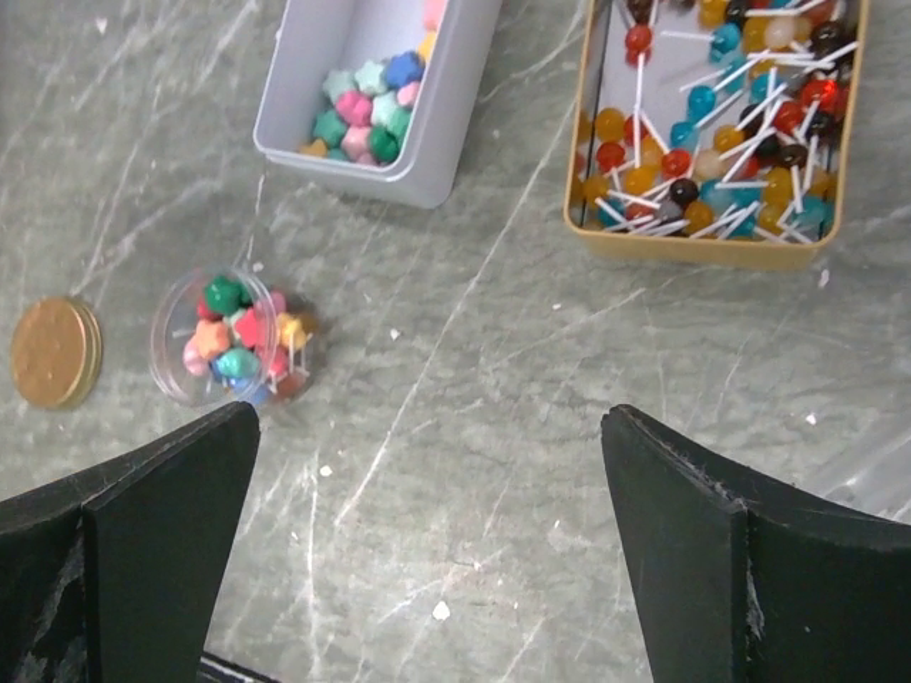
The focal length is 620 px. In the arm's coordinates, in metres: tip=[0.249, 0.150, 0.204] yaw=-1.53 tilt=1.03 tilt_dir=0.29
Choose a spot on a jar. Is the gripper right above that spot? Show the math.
Jar: pixel (234, 339)
Spot straight below the gripper: (582, 413)
Error right in the image ~ -0.197 m
Error up in the image ~ 0.043 m
Image right, in the arm's axes = (cos(yaw), sin(yaw)) = (cos(-1.53), sin(-1.53)) = (0.041, -0.999)
Image up, in the arm's axes = (-sin(yaw), cos(yaw)) = (0.999, 0.041)
Move = error right * image right + error up * image up = -0.197 * (0.041, -0.999) + 0.043 * (0.999, 0.041) = (0.035, 0.199) m
Goal = tip + move = (0.249, 0.150) + (0.035, 0.199) = (0.284, 0.349) m
Length of the move = sqrt(0.035**2 + 0.199**2) = 0.202 m
Lined up (within 0.02 m)? 0.202 >= 0.02, so no
